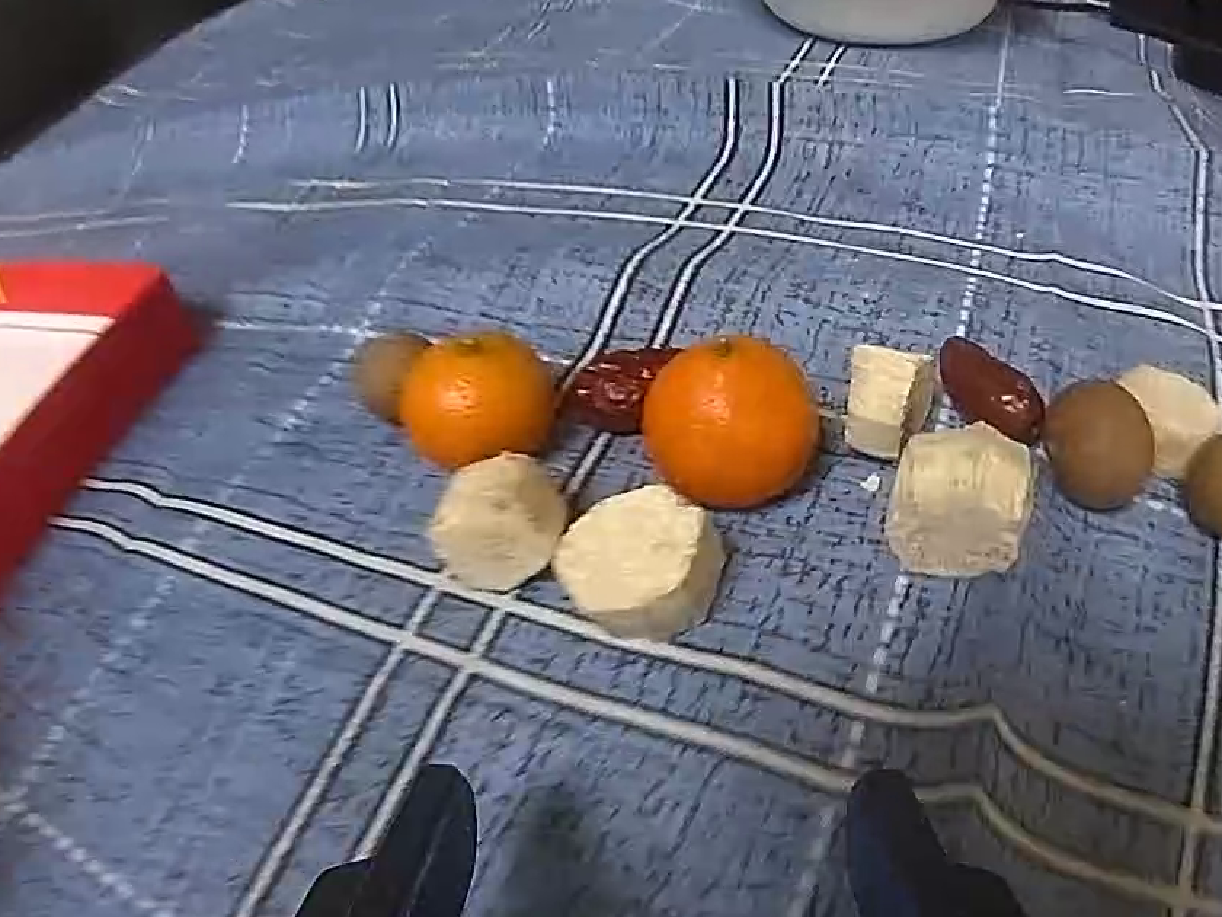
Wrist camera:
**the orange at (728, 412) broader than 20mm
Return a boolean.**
true

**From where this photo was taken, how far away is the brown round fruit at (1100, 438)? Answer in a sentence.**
The camera sees the brown round fruit at (1100, 438) at a depth of 15.7cm.

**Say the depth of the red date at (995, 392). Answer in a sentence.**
The distance between the lens and the red date at (995, 392) is 17.3cm.

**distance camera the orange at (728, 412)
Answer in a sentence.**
From where the picture was taken, the orange at (728, 412) is about 16.0cm away.

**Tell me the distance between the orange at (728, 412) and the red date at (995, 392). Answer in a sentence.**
Measured point to point, the orange at (728, 412) and the red date at (995, 392) are 5.9cm apart.

